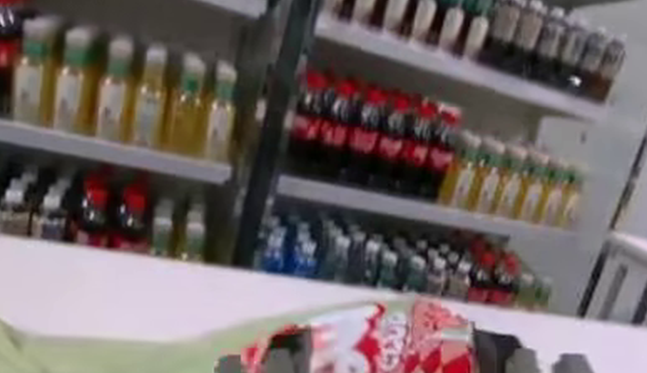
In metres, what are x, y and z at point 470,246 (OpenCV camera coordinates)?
(0.424, 0.172, 1.552)

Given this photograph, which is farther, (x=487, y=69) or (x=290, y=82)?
(x=487, y=69)

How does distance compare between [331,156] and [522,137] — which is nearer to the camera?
[331,156]

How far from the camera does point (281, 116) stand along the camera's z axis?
1129 millimetres

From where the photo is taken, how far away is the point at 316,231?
1.445 m

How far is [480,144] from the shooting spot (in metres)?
1.391

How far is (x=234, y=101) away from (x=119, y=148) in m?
0.271

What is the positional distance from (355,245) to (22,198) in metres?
0.734

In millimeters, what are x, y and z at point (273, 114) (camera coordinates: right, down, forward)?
(-98, -143, 1123)

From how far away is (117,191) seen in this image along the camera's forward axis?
1.256 meters

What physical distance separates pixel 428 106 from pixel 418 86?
0.188 meters

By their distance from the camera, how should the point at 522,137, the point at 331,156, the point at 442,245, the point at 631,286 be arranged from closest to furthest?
the point at 331,156 < the point at 442,245 < the point at 522,137 < the point at 631,286

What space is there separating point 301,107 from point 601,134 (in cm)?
88.1

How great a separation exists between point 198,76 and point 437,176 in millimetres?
618

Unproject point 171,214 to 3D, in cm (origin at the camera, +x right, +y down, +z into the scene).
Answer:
(-34.8, 6.7, 129.8)

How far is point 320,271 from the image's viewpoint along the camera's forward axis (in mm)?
1349

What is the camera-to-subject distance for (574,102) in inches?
56.29

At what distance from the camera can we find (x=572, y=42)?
140.4cm

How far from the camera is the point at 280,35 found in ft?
3.571

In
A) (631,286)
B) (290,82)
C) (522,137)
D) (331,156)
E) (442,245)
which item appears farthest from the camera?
(631,286)

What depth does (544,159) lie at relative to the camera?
1437mm

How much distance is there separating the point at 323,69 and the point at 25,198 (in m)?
0.762

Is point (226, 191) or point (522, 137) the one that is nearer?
point (226, 191)
